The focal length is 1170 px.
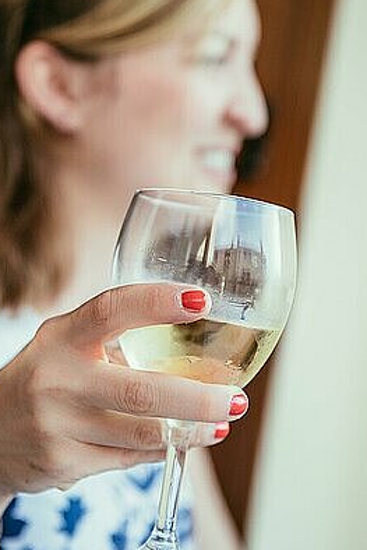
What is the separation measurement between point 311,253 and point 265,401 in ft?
0.98

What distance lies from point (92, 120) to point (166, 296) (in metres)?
0.85

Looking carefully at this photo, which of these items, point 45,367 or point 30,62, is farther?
point 30,62

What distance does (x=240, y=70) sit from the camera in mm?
1608

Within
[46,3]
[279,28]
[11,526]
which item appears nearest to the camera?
[11,526]

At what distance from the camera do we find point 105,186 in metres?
1.50

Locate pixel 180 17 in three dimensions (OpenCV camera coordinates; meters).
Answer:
(0.00, -0.32, 1.45)

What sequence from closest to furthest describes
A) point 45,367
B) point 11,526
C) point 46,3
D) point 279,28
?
point 45,367, point 11,526, point 46,3, point 279,28

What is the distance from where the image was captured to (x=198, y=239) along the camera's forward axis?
0.73 metres

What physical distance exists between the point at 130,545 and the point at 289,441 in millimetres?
1004

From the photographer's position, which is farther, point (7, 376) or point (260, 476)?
point (260, 476)

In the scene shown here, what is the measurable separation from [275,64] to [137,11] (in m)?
0.55

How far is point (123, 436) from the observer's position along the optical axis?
761mm

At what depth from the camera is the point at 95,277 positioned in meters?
1.48

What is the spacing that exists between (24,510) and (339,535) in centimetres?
128

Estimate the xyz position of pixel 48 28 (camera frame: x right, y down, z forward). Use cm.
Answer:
(-17, -31, 146)

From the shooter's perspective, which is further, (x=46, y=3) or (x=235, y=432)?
(x=235, y=432)

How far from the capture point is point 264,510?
86.6 inches

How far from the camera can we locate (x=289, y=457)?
226 centimetres

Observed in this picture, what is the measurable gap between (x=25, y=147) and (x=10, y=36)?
0.46ft

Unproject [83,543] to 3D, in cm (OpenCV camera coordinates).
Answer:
(-11, 28, 125)

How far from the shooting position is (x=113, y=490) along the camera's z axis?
1.30m

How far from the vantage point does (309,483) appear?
2.32m
